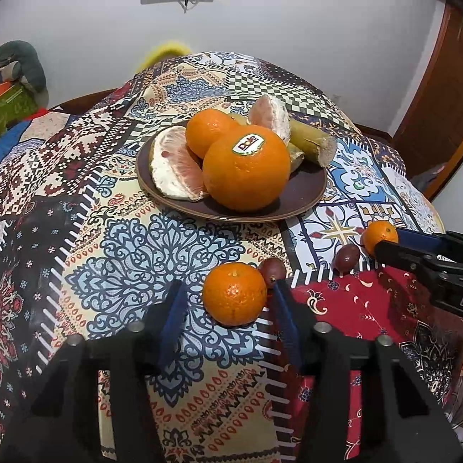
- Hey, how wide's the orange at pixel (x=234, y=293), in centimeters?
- 3.6cm.
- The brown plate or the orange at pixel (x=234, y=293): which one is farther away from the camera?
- The brown plate.
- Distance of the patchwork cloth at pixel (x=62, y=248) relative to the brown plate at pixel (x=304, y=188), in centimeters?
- 21.5cm.
